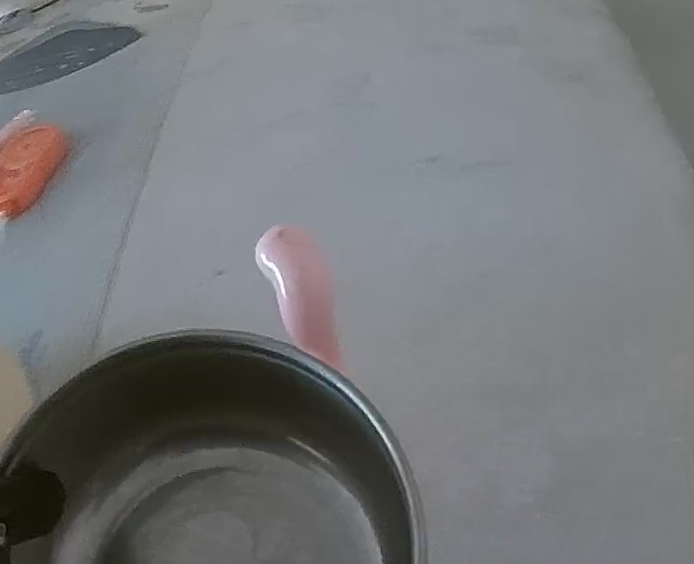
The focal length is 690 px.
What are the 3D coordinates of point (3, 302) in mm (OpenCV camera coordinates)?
(-201, 3, 372)

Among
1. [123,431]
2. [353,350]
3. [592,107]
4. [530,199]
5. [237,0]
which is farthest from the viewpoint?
[237,0]

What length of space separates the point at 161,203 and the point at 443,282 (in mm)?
177

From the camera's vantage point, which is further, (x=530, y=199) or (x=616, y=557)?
(x=530, y=199)

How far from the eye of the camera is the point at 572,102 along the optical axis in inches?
15.86

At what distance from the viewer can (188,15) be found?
22.54 inches

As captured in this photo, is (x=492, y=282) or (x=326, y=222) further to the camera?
(x=326, y=222)

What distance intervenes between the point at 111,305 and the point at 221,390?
7.68 inches

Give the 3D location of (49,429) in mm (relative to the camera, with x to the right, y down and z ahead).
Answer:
(-81, 36, 173)

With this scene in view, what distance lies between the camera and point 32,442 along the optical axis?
6.70 inches

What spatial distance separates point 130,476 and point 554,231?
23.5 centimetres

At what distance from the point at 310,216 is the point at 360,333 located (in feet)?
0.277

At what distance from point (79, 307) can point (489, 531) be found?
243 millimetres

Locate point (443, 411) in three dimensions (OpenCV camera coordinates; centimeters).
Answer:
(3.9, 5.2, 27.7)

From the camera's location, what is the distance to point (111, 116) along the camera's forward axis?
0.479m

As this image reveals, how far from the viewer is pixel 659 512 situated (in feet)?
0.762

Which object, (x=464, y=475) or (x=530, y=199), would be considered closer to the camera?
(x=464, y=475)

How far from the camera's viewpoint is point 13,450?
0.167 metres

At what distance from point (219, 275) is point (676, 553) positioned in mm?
249

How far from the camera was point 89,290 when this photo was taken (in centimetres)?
36.2

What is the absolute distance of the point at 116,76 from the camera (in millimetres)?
521

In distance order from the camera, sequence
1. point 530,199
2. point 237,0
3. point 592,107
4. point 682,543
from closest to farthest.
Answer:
point 682,543 < point 530,199 < point 592,107 < point 237,0

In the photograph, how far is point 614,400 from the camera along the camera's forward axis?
10.50 inches
